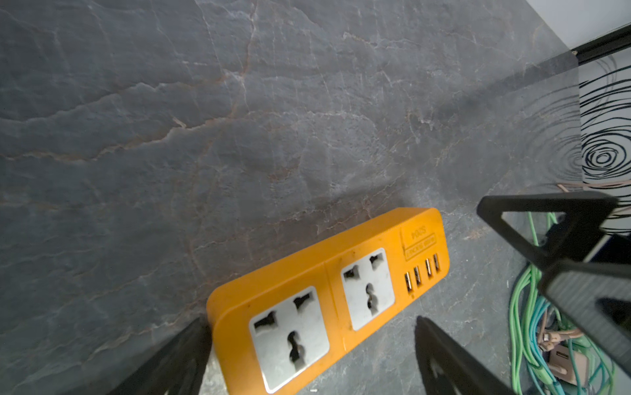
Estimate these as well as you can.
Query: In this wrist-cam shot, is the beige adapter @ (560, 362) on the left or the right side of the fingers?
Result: right
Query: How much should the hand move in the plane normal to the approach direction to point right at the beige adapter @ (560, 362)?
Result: 34.9 centimetres right and 24.0 centimetres down
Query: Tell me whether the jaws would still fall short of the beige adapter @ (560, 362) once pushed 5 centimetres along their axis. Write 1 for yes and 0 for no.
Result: 1
